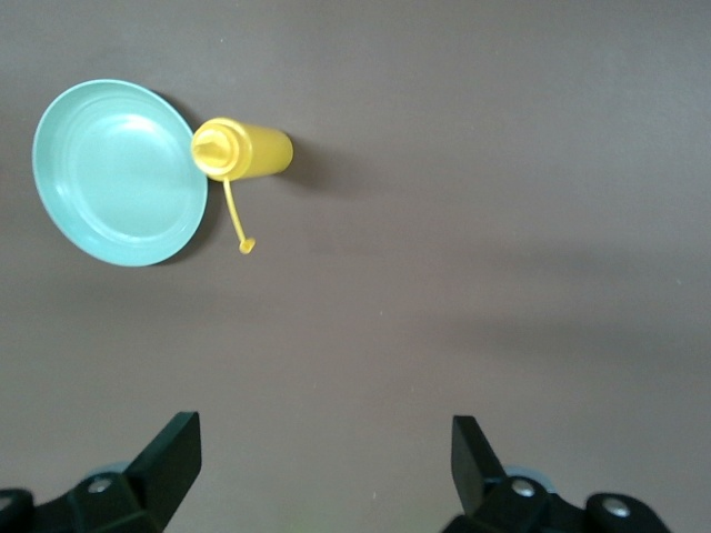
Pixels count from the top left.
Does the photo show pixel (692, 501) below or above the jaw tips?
below
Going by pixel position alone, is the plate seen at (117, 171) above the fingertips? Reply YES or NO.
YES
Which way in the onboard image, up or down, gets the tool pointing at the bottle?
up
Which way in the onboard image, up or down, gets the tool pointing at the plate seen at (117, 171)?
up
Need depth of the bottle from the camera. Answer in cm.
roughly 33 cm
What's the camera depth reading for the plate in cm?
roughly 48 cm
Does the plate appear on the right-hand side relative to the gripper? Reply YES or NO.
NO
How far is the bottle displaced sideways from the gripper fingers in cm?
left 8 cm
